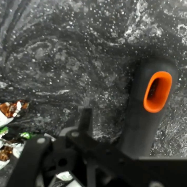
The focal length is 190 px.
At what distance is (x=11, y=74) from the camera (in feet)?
0.533

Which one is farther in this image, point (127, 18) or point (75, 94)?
point (75, 94)

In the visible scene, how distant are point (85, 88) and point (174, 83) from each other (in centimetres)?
7.6

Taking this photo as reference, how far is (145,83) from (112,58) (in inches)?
1.38

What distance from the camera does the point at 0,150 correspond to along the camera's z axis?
0.623 ft

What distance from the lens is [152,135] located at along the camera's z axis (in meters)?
0.166

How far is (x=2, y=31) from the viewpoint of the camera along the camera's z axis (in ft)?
0.482

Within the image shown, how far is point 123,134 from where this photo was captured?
0.584 ft

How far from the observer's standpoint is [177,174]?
0.083 metres

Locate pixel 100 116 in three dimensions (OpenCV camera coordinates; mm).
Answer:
(7, 22, 186)

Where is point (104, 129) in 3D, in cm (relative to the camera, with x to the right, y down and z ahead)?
(1.1, 3.7, 19.4)

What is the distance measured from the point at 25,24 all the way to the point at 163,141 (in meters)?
0.179

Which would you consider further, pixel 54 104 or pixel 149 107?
pixel 54 104

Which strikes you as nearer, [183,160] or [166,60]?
[183,160]

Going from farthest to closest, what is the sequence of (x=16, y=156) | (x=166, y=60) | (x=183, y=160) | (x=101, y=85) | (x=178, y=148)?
(x=178, y=148) → (x=16, y=156) → (x=101, y=85) → (x=166, y=60) → (x=183, y=160)

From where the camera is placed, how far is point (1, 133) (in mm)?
168

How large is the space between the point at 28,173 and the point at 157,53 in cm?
13.1

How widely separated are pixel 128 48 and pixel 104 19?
0.030 metres

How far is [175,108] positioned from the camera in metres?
0.190

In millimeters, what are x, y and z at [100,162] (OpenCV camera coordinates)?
(3, 31, 86)

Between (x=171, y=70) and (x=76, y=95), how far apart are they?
8.4 centimetres

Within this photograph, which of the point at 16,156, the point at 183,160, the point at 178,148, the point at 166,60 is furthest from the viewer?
the point at 178,148

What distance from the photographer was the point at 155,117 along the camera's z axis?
155 millimetres
